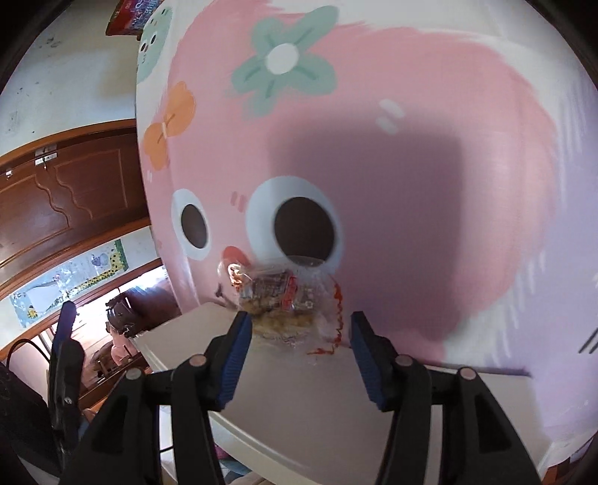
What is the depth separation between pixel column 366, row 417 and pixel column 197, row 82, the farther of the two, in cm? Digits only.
3.4
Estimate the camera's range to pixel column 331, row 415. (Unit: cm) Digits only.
8.5
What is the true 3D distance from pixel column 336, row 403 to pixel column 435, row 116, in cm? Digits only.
13.3
